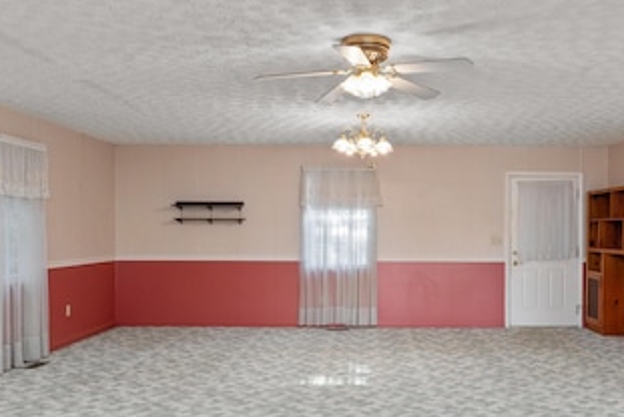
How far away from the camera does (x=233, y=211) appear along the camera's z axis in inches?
358

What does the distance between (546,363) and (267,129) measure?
3.89 meters

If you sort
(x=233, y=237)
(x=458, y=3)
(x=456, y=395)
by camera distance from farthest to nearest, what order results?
(x=233, y=237), (x=456, y=395), (x=458, y=3)

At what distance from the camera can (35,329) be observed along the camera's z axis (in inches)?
272

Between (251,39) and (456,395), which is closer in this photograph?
(251,39)

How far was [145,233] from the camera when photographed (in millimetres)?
9227

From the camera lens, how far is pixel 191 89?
5513mm

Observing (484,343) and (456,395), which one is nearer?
(456,395)

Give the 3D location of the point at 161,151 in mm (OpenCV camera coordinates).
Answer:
(-2008, -773, 9165)

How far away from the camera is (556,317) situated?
8799 millimetres

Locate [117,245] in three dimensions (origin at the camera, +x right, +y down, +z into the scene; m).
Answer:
(-2.61, 0.50, 9.25)

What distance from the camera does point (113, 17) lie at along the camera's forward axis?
12.1 ft

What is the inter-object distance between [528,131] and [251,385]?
166 inches

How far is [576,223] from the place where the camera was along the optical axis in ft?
28.7

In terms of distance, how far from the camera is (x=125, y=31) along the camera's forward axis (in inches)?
155

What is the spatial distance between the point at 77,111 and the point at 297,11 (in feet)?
12.5

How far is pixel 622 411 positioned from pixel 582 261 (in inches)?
170

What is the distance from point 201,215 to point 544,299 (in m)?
4.77

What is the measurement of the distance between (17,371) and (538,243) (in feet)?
20.8

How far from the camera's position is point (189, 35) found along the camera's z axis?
400 cm

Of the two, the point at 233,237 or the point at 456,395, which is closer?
the point at 456,395

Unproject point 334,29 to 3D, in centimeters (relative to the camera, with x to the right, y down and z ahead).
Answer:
(13, -102, 379)

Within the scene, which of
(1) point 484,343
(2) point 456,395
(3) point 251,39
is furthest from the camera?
(1) point 484,343
